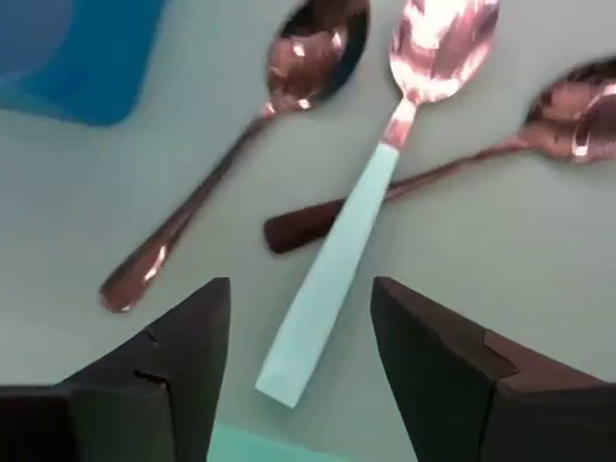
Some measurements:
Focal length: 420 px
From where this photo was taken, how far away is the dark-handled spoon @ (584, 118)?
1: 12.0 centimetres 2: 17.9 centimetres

2

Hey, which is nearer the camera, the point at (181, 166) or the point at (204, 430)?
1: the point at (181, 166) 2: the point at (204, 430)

2

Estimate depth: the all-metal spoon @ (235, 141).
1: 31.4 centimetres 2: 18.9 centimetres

2

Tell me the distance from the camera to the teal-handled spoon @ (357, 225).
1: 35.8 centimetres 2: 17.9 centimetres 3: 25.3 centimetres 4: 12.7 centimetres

2

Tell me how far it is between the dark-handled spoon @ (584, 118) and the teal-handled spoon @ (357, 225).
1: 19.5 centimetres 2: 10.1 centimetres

2

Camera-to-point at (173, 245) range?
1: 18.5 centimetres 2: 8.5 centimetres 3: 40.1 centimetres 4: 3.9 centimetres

1

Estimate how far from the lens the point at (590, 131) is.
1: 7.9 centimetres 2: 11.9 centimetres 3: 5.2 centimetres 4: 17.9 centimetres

4

